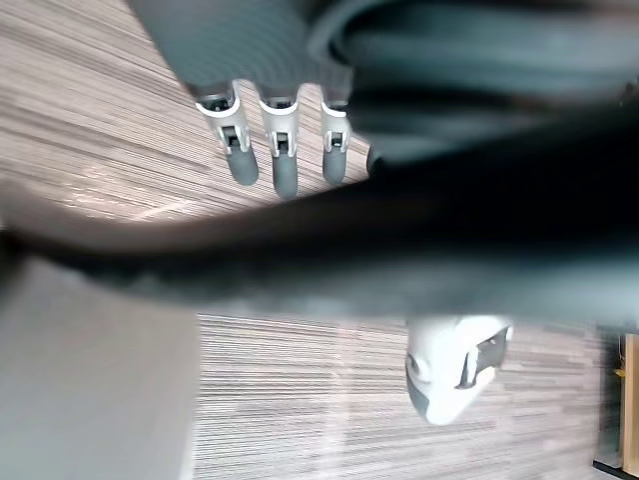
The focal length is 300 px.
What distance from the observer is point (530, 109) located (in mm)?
60

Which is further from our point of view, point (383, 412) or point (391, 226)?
point (383, 412)

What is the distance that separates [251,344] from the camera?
544 mm

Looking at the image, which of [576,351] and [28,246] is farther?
[576,351]

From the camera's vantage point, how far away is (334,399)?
62.2cm

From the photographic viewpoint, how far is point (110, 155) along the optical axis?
448 millimetres

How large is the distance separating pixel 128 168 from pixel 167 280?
1.434 feet

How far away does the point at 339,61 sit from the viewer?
0.08m

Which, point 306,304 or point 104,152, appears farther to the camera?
point 104,152

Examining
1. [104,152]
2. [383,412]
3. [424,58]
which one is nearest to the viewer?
[424,58]

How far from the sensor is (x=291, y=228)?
7.6 centimetres

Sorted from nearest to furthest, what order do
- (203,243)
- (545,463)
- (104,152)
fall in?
(203,243) → (104,152) → (545,463)

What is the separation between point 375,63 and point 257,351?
21.57 inches

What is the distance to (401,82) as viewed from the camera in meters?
0.07

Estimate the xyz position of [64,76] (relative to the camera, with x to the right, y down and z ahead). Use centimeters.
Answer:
(-37.3, -24.4, 42.5)

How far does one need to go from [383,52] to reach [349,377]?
2.160 ft

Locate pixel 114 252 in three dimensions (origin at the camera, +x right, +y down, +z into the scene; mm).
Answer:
(-90, 2, 128)

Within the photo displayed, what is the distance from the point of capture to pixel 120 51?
1.514 feet

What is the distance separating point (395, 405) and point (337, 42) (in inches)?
30.13

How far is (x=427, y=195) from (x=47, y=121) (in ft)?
1.84

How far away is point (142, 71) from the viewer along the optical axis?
47.5cm

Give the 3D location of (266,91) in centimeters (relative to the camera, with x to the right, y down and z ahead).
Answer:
(-2.4, -6.0, 11.7)

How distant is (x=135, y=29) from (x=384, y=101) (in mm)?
599
